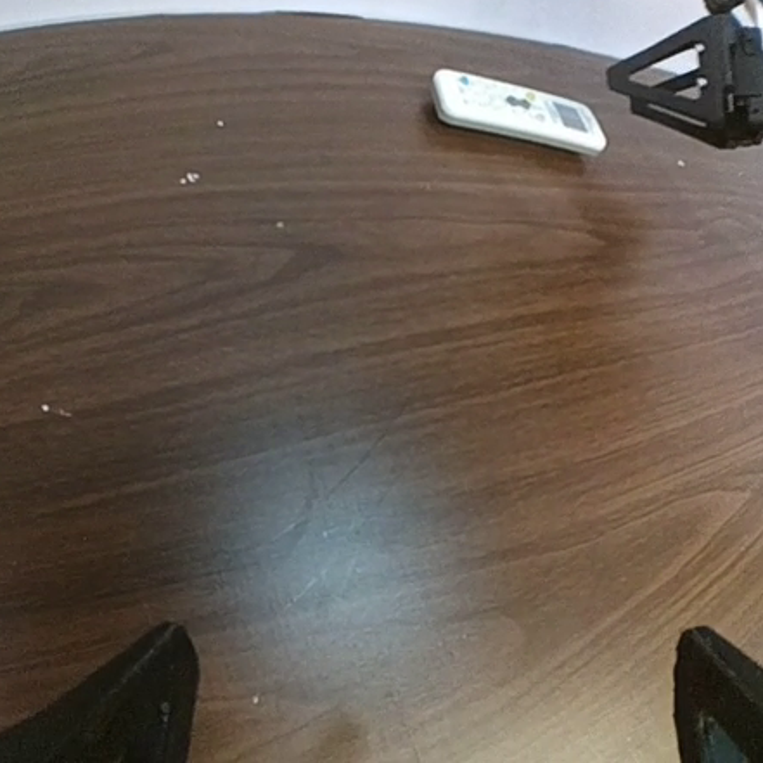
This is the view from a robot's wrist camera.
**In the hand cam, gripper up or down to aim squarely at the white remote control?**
up

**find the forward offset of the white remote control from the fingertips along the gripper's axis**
33 cm

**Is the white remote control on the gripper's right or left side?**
right

